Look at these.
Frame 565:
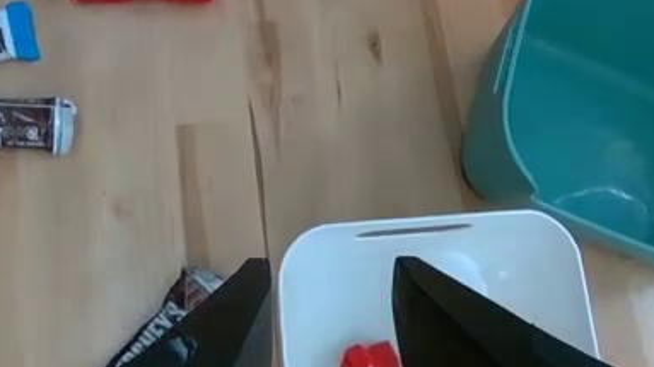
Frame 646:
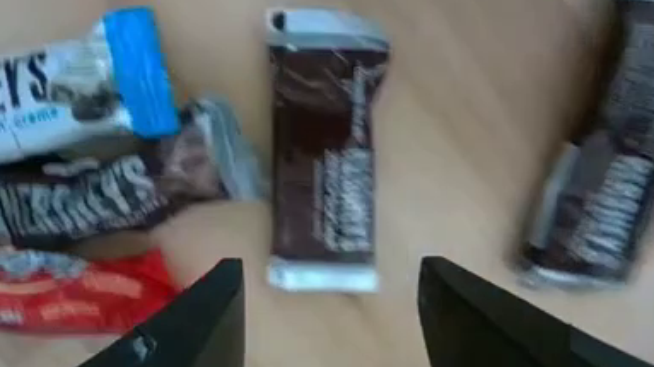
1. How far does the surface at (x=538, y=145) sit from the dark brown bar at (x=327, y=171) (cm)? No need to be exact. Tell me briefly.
Estimated: 6 centimeters.
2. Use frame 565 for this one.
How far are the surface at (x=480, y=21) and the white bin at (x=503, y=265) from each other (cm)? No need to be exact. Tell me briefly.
That's roughly 16 centimeters.
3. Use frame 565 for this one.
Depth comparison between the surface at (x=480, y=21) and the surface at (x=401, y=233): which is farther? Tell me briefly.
That's the surface at (x=480, y=21).
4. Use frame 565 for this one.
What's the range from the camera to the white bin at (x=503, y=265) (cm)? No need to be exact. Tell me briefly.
The white bin at (x=503, y=265) sits about 31 centimeters away.
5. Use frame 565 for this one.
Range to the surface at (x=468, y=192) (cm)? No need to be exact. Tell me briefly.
Close to 34 centimeters.
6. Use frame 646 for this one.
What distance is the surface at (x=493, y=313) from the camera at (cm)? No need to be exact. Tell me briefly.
It's about 8 centimeters away.
